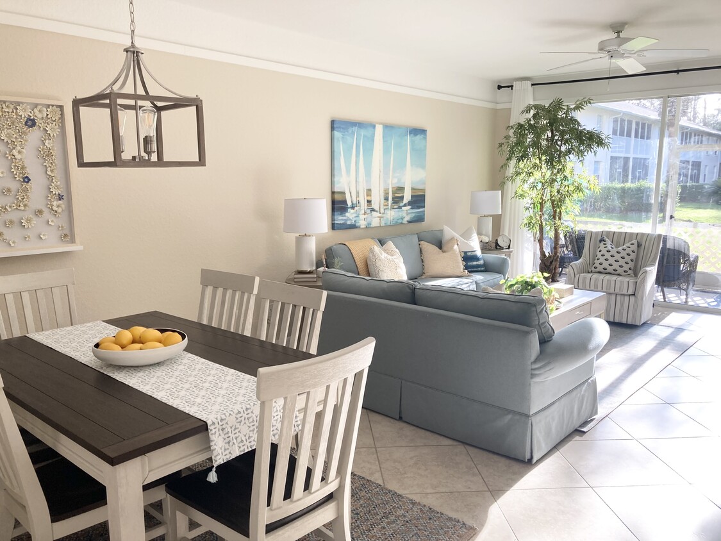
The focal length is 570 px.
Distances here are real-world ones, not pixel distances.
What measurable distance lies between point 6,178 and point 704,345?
5532mm

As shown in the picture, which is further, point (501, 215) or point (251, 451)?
point (501, 215)

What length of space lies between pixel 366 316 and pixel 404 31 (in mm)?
2723

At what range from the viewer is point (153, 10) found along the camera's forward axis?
388cm

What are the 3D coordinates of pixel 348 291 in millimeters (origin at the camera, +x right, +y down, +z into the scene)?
(-77, 136, 3615)

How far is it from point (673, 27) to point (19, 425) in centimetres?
529

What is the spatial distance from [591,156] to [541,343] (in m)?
4.75

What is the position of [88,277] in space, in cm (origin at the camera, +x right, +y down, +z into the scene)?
(-178, 5, 372)

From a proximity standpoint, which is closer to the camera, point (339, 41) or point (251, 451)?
point (251, 451)

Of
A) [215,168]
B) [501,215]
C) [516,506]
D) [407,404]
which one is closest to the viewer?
[516,506]

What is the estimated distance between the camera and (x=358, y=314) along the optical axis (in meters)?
3.46

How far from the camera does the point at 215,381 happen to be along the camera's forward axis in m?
2.01

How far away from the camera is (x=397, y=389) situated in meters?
3.41

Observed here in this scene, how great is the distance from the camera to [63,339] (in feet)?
8.21

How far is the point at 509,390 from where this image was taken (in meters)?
2.91

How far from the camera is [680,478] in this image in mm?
2861

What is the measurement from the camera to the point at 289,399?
61.0 inches

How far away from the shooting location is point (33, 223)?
3408mm

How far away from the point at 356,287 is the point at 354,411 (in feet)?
5.88

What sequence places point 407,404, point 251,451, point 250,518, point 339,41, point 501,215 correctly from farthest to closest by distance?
point 501,215 → point 339,41 → point 407,404 → point 251,451 → point 250,518

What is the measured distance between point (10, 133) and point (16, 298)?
1.10 metres

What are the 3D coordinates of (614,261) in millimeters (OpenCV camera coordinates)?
(2644, -97, 5926)
